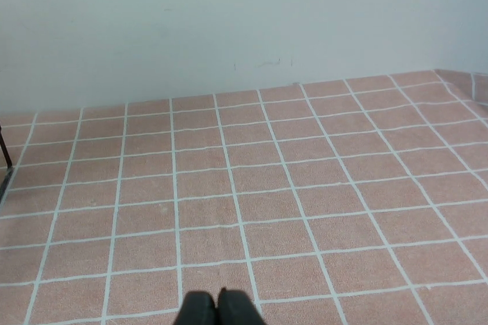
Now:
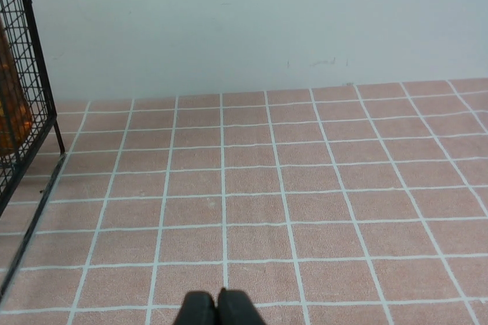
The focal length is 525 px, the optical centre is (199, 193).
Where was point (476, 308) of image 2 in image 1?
[422, 295]
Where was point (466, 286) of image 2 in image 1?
[413, 274]
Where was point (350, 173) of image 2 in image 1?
[299, 171]
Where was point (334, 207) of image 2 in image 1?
[284, 205]
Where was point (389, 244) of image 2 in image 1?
[337, 238]
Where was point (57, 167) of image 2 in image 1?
[4, 182]
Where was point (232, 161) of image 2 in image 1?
[183, 165]
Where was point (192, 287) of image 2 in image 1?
[146, 295]
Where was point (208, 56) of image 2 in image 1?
[154, 61]
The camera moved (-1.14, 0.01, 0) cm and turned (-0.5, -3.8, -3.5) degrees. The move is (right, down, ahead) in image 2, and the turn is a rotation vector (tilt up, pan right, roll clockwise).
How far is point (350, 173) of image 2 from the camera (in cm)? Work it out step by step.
Match in image 1: (299, 171)
Lens distortion: small
With the camera's turn undone = (299, 171) rotated by (0.5, 3.8, 3.5) degrees = (337, 173)
Disparity in x = 337 - 350 = -13 px
Pixels from centre = 337 - 199 = 138 px
Depth = (focal length · move right - pixels from centre · move ahead) / disparity = (525 · (-1.14) - 138 · 0) / (-13) = (-598.5 - 0) / (-13) = -598.5 / (-13) = 46.0 cm
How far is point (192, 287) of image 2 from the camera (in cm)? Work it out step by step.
Match in image 1: (146, 295)
Lens distortion: small
With the camera's turn undone = (146, 295) rotated by (0.5, 3.8, 3.5) degrees = (175, 287)
Disparity in x = 175 - 192 = -17 px
Pixels from centre = 175 - 199 = -24 px
Depth = (focal length · move right - pixels from centre · move ahead) / disparity = (525 · (-1.14) - (-24) · 0) / (-17) = (-598.5 - 0) / (-17) = -598.5 / (-17) = 35.2 cm
